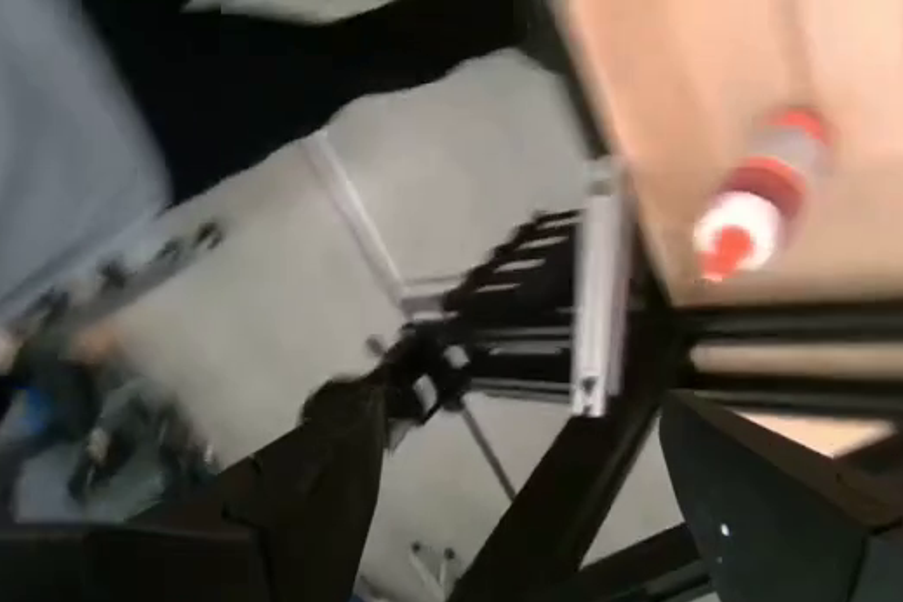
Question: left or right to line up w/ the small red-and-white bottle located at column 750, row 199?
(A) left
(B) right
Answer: B

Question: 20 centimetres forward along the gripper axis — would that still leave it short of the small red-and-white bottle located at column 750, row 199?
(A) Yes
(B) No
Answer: B

